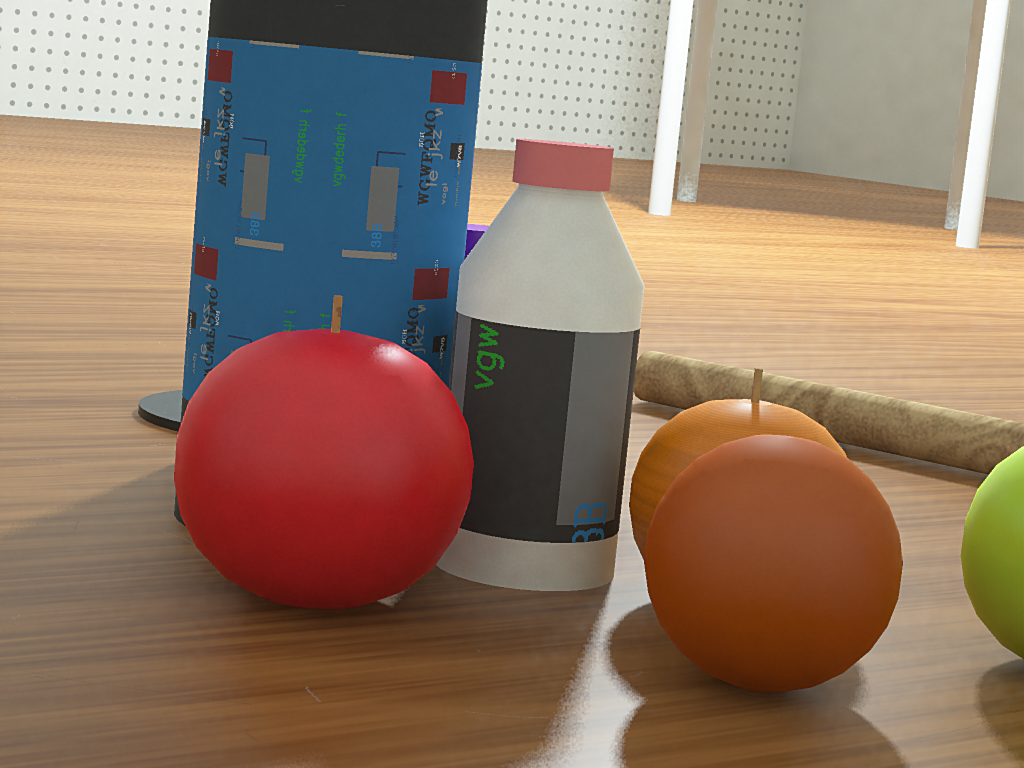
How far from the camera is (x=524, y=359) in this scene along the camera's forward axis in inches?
23.26

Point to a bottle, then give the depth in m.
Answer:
(546, 377), 0.591 m

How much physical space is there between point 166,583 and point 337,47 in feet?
0.547

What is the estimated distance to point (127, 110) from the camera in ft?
12.121

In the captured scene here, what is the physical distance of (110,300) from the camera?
1.173m

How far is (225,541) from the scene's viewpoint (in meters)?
0.532

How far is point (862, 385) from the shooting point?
1.119 meters

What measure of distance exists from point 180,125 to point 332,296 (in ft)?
10.617

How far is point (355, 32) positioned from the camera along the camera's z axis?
1.958ft

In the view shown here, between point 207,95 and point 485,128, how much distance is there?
140.06 inches

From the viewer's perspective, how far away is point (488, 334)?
0.595 meters

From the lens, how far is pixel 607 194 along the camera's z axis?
284.3 cm

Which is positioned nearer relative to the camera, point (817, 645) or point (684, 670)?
point (817, 645)

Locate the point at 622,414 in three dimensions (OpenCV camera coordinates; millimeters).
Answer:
(34, 9, 608)

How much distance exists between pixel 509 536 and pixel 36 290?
25.97 inches

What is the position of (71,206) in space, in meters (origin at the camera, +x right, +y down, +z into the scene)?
(-0.395, -0.159, 1.790)

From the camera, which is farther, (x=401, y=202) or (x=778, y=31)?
(x=778, y=31)

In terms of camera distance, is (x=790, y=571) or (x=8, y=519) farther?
(x=8, y=519)
